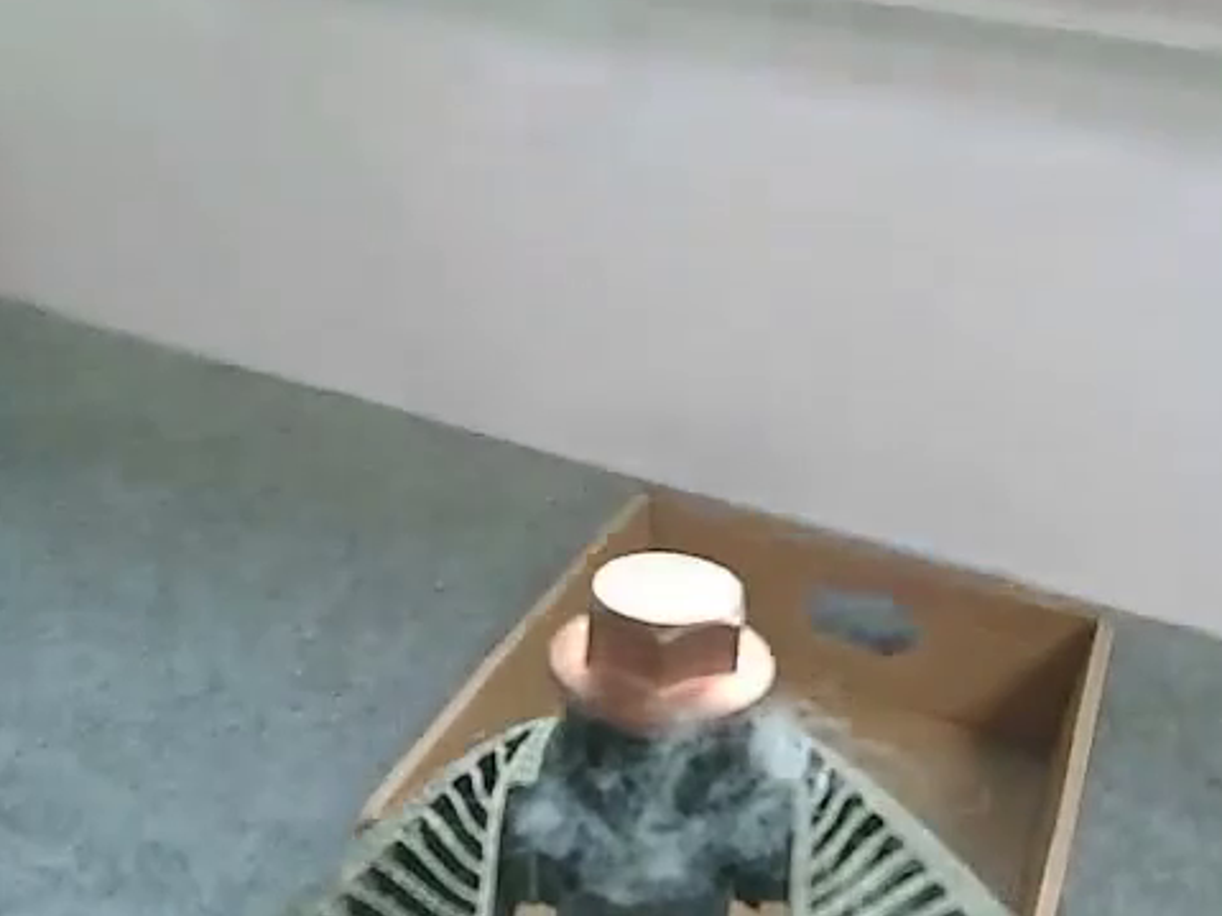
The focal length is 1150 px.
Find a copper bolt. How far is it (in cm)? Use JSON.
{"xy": [664, 649], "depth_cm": 10.8}
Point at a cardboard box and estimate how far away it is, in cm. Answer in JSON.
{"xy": [960, 685], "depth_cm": 45.0}
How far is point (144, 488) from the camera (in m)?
0.573
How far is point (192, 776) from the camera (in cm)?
41.9
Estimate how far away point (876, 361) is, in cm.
51.9
